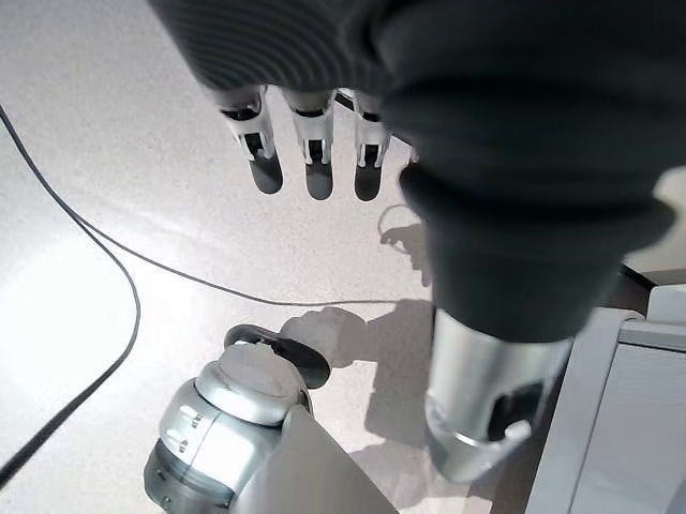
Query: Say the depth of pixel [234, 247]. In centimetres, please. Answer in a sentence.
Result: Pixel [234, 247] has a depth from the camera of 54.4 centimetres.
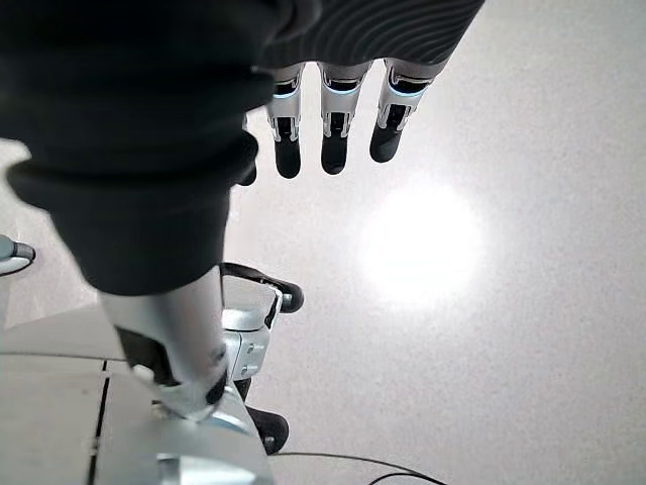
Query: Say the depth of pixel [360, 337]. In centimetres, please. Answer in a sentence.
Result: Pixel [360, 337] has a depth from the camera of 58.4 centimetres.
